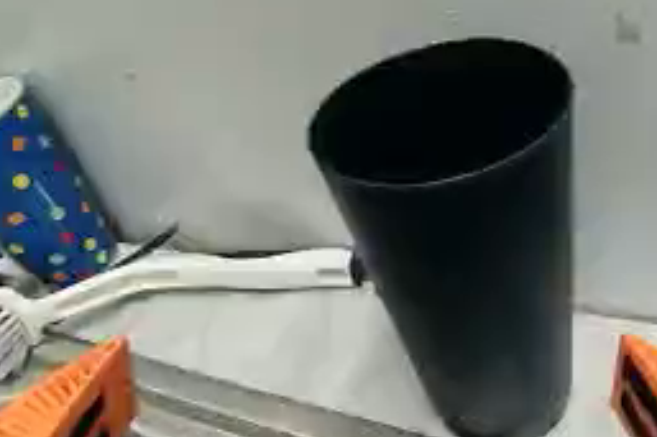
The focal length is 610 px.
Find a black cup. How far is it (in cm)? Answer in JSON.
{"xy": [443, 146], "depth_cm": 25.2}
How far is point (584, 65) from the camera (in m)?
0.24
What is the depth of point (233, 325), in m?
0.39
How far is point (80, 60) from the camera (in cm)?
37.5
